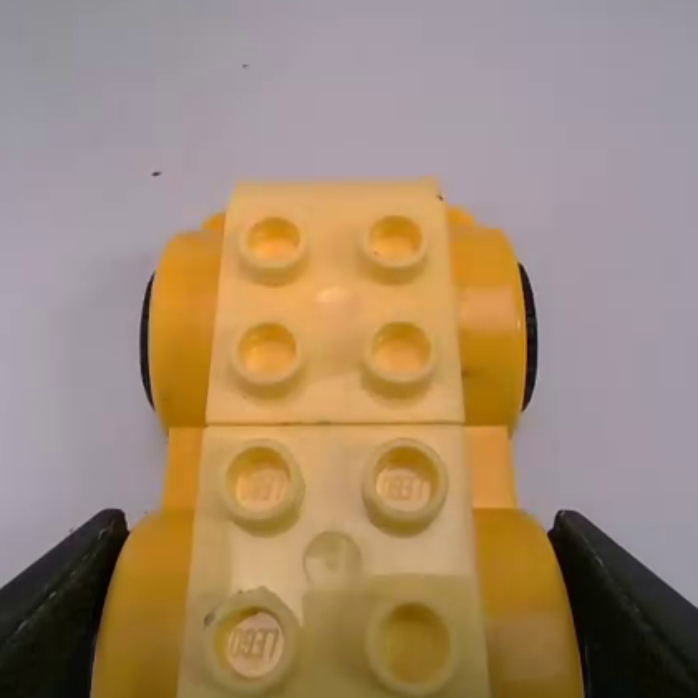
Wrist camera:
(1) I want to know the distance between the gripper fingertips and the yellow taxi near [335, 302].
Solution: 3.8 centimeters.
